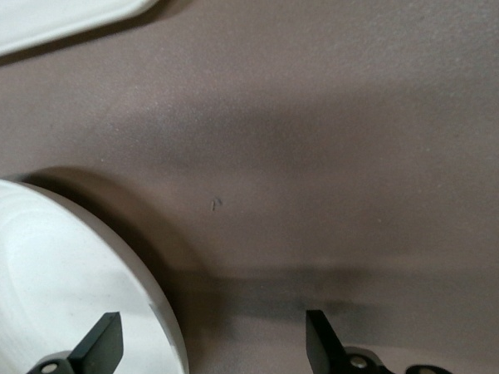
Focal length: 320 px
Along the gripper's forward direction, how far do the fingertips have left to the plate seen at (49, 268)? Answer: About 4.6 cm, forward only.
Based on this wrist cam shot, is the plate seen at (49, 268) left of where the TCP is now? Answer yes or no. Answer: yes
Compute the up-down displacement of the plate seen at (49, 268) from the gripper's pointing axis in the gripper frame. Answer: 1.1 cm up in the wrist view.
